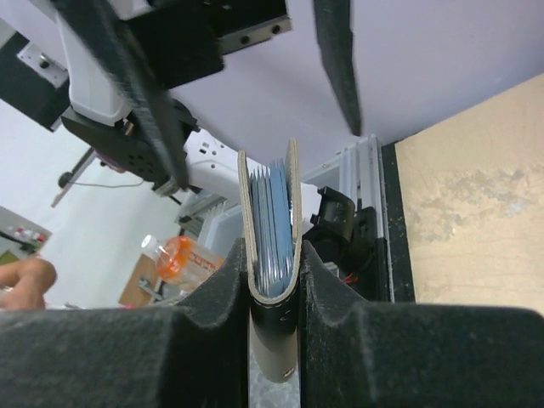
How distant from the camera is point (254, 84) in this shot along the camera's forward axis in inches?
25.81

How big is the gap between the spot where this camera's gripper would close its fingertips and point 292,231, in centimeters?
3.4

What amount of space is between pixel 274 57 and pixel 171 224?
2.70m

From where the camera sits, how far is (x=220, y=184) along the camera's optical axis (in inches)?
17.08

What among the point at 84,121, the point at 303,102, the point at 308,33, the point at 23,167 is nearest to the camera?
the point at 84,121

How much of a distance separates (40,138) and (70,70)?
2665 mm

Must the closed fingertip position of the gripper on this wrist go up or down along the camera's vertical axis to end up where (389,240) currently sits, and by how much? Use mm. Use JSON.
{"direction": "down", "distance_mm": 38}

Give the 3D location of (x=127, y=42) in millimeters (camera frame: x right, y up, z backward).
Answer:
(-72, 80, -158)

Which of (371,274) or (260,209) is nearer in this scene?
(260,209)

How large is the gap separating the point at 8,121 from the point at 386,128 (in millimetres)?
2700

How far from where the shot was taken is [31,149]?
2.39 meters

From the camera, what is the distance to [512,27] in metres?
0.51

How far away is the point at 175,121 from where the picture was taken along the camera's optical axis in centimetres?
18.8

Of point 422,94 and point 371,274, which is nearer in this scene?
point 371,274

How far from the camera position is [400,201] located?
22.79 inches

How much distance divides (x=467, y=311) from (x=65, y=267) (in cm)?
284.3

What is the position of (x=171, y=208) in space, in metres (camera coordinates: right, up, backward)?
(-0.994, -0.002, -3.117)

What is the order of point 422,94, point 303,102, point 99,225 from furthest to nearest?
1. point 99,225
2. point 303,102
3. point 422,94

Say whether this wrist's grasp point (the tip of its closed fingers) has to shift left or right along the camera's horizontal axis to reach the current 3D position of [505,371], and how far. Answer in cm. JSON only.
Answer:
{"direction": "right", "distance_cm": 2.2}

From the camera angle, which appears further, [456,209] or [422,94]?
[422,94]

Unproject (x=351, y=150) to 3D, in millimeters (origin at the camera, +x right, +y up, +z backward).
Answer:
(165, 130, -744)

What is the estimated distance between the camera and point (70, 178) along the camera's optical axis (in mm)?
1107

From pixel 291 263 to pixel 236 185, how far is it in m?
0.33

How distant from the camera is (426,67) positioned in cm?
57.5

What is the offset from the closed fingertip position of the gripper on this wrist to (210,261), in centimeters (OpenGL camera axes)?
(-15.1, -10.4, -60.9)

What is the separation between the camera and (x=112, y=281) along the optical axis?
8.503ft

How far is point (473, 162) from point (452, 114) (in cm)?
16.0
